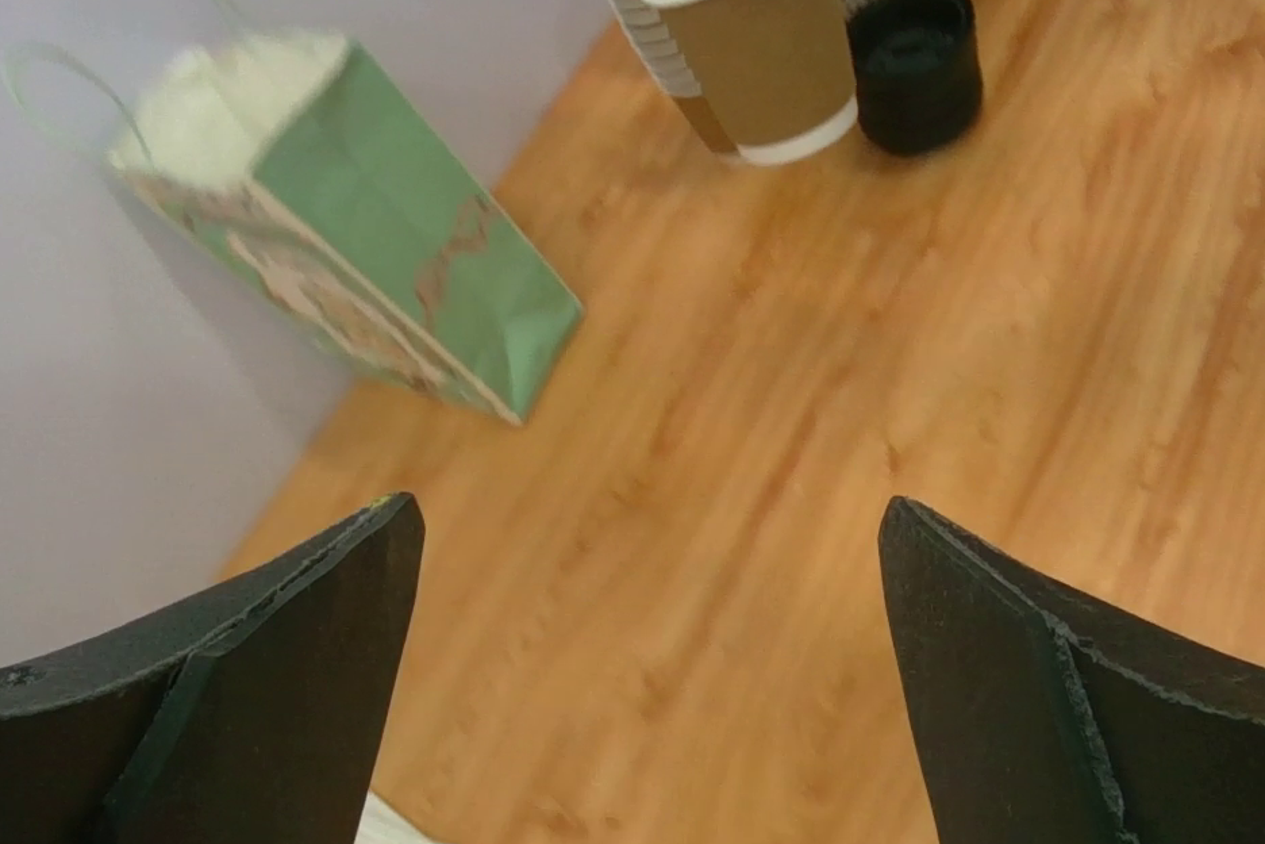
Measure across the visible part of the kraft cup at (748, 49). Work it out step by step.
Actual span ≈ 6.9 cm
Edges: (688, 65), (843, 24)
Span in pixels = √((843 - 688)² + (65 - 24)²) = 160 px
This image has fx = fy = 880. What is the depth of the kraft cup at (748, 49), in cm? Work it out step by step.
Distance = focal length × actual span / span in pixels = 880 × 6.9 / 160 = 38.0 cm
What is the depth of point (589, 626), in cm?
55.7
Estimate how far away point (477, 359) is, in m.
0.627
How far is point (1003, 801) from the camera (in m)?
0.096
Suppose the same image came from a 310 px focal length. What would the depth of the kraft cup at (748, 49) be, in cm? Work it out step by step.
Distance = focal length × actual span / span in pixels = 310 × 6.9 / 160 = 13.4 cm
